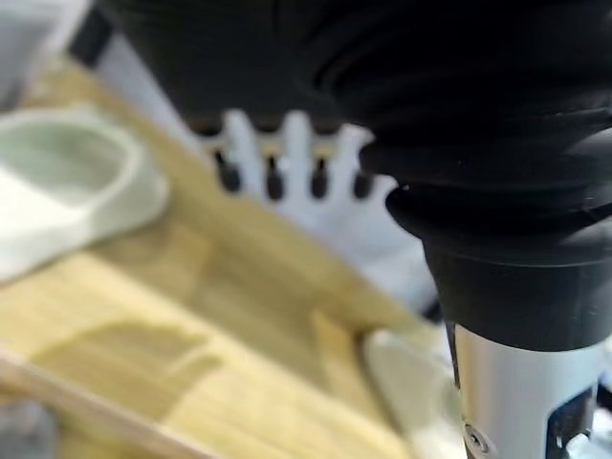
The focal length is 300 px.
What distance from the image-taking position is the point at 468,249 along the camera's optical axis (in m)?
0.07

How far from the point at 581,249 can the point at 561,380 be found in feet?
0.15

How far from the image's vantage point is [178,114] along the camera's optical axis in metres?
0.10

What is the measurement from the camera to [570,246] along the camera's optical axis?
2.39 inches

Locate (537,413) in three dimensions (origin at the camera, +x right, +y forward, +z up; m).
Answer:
(0.066, 0.088, -0.049)

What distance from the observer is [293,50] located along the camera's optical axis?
69mm

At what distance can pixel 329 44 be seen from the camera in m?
0.06

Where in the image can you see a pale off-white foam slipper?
[67, 187]

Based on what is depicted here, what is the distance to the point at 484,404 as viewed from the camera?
3.80 inches

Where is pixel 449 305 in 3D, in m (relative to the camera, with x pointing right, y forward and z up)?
(0.042, 0.091, -0.018)

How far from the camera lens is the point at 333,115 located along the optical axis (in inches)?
3.81

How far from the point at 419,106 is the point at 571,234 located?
40mm

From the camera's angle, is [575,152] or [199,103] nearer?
[575,152]

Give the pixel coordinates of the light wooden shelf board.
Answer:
[220,316]

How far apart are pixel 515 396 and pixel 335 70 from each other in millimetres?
102

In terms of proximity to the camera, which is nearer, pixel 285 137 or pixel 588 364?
pixel 588 364

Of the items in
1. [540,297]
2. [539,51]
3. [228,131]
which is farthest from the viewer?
[228,131]

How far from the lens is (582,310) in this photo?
7.4cm
